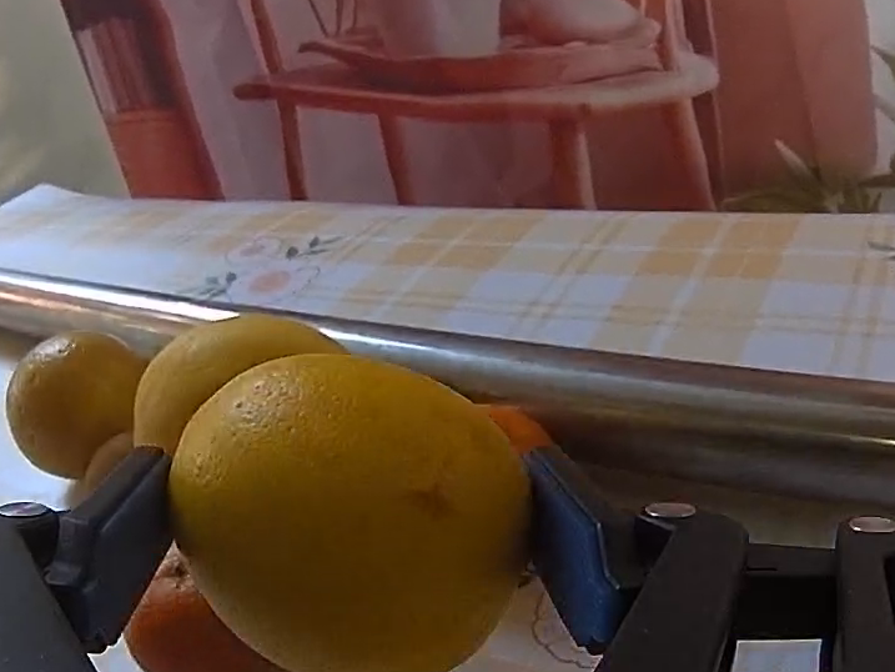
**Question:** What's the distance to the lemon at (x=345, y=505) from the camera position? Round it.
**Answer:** 12 cm

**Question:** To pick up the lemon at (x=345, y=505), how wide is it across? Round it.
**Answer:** 5 cm

